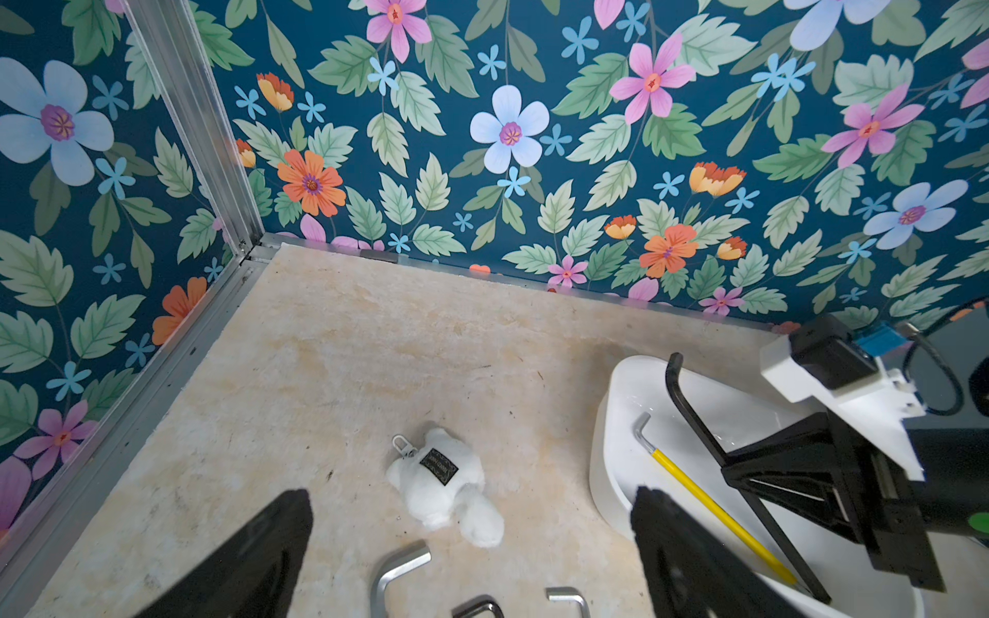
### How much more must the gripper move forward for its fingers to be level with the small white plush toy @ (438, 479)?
Approx. 0.13 m.

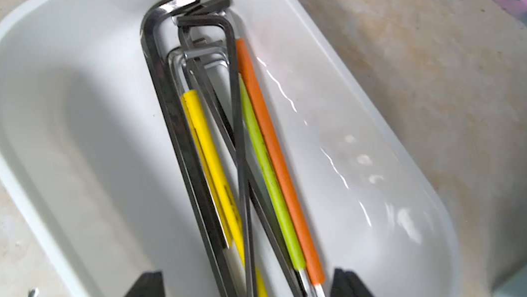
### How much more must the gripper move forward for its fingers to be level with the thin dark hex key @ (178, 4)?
Approx. 0.17 m.

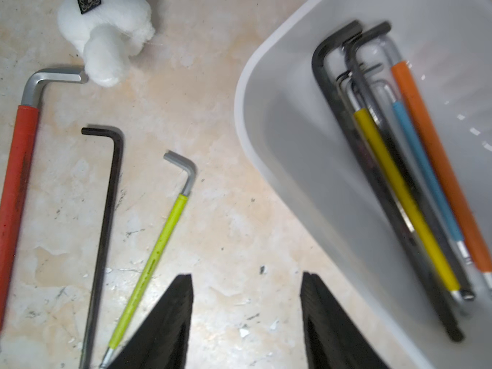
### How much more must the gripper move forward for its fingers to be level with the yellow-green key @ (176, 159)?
Approx. 0.12 m.

